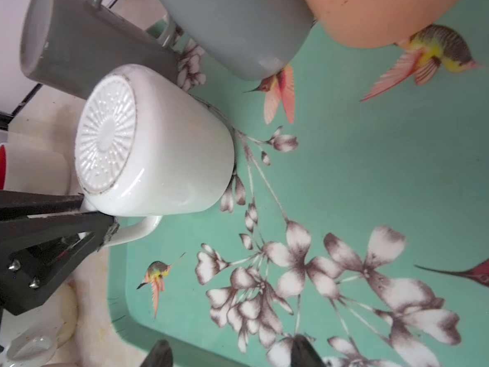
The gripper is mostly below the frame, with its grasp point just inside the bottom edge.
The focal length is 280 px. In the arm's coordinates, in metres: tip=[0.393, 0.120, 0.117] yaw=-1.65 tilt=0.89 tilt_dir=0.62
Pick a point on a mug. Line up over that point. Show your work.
Mug: pixel (154, 155)
Where the gripper would land: (335, 308)
Gap right in the picture ≈ -0.073 m
Gap up in the picture ≈ 0.085 m
Picture right, in the arm's axes = (cos(yaw), sin(yaw)) = (cos(-1.65), sin(-1.65)) = (-0.079, -0.997)
Picture up, in the arm's axes = (-sin(yaw), cos(yaw)) = (0.997, -0.079)
Move = gap right · picture right + gap up · picture up = -0.073 · (-0.079, -0.997) + 0.085 · (0.997, -0.079) = (0.091, 0.066) m
Goal = tip + move = (0.393, 0.120) + (0.091, 0.066) = (0.484, 0.186) m
Length of the move = √(0.091² + 0.066²) = 0.112 m
Already lined up (within 0.02 m)? 0.112 ≥ 0.02, so no
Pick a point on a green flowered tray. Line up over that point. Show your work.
Green flowered tray: pixel (487, 351)
Where the gripper would land: (335, 308)
Gap right in the picture ≈ 0.070 m
Gap up in the picture ≈ -0.009 m
Picture right, in the arm's axes = (cos(yaw), sin(yaw)) = (cos(-1.65), sin(-1.65)) = (-0.079, -0.997)
Picture up, in the arm's axes = (-sin(yaw), cos(yaw)) = (0.997, -0.079)
Move = gap right · picture right + gap up · picture up = 0.070 · (-0.079, -0.997) + (-0.009) · (0.997, -0.079) = (-0.015, -0.069) m
Goal = tip + move = (0.393, 0.120) + (-0.015, -0.069) = (0.378, 0.051) m
Length of the move = √((-0.015)² + (-0.069)²) = 0.071 m
Already lined up (within 0.02 m)? 0.071 ≥ 0.02, so no
